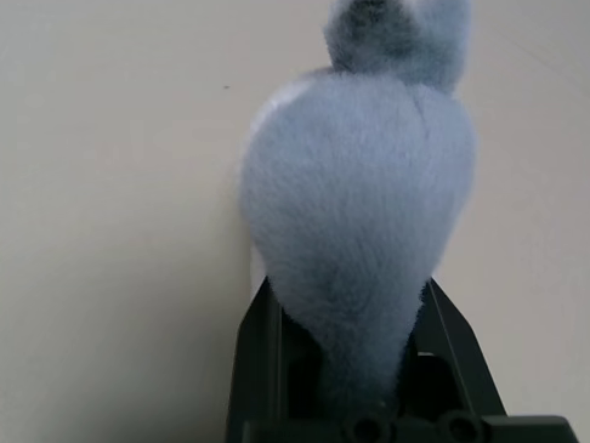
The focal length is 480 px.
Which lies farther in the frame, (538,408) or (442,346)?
(538,408)

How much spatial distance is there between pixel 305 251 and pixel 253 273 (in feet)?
0.167

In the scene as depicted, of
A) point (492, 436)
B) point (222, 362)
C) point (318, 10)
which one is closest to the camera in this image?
point (492, 436)

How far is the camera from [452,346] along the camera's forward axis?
9.4cm

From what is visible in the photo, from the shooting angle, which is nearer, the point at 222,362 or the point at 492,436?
the point at 492,436

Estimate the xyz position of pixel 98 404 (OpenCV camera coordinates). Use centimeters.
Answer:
(-4.9, 4.6, 12.3)

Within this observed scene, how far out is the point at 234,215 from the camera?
149 millimetres

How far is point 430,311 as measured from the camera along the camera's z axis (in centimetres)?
10.4

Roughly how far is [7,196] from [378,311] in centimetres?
10.6

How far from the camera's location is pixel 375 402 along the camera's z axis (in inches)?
4.04

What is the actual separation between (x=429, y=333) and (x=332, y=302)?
21 millimetres

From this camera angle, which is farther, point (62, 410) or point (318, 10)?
point (318, 10)

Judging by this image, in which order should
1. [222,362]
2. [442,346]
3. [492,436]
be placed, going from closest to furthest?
[492,436]
[442,346]
[222,362]

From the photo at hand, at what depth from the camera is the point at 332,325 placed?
9.8 cm

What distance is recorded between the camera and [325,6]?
0.614 ft

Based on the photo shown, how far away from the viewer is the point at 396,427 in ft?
0.209

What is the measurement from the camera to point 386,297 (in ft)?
0.315

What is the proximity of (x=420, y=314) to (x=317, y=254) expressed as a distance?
0.028 meters

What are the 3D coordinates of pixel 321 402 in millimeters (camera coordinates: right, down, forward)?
(6, 40, 105)

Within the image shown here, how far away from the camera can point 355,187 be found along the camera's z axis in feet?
0.297

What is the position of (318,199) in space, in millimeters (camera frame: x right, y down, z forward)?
(5, -4, 92)
